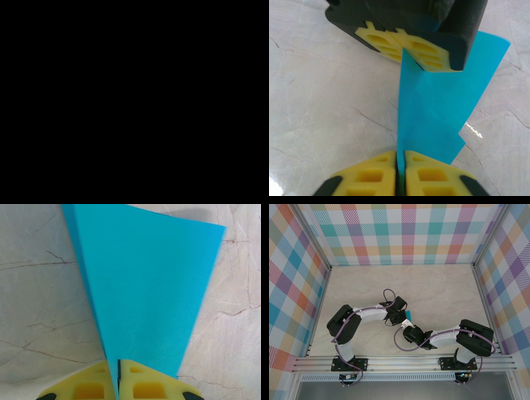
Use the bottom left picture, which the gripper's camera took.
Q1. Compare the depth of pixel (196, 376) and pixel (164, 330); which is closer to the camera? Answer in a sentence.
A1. Pixel (164, 330) is nearer the lens.

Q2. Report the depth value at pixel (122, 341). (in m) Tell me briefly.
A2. Maybe 0.105 m.

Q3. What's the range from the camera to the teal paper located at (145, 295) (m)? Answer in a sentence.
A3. The depth is 0.100 m.

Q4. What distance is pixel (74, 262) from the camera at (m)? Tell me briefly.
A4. Looks like 0.079 m.

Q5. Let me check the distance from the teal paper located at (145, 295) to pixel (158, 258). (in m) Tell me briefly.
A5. Around 0.019 m, point to point.

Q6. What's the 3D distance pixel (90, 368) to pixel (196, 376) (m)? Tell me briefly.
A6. Best guess: 0.099 m.

